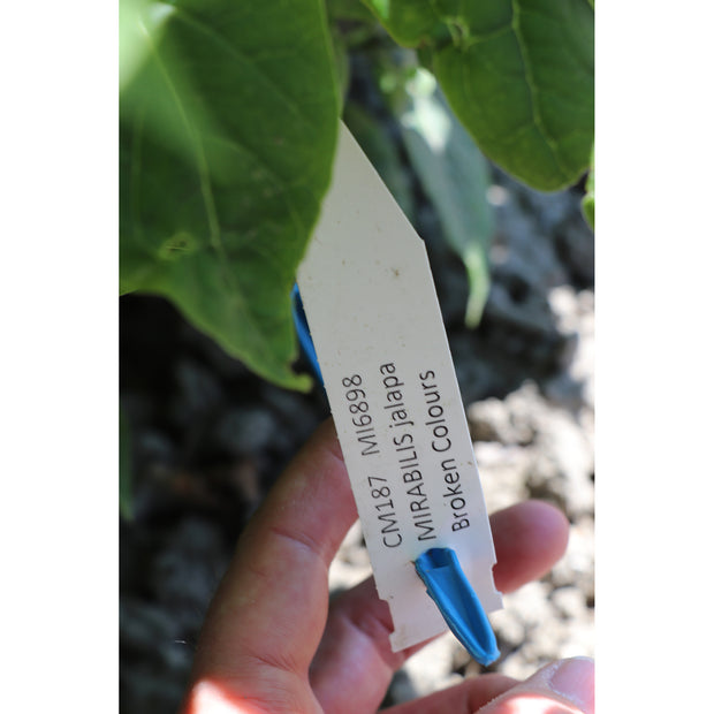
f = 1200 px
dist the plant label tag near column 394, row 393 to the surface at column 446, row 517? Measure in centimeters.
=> 2.7 cm
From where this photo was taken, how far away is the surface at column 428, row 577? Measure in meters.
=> 0.224 m
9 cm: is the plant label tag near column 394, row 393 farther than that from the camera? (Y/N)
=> Y
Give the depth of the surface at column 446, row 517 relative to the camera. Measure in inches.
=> 9.0 in
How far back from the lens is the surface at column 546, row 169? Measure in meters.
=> 0.232 m
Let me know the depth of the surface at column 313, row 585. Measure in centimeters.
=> 24.8 cm
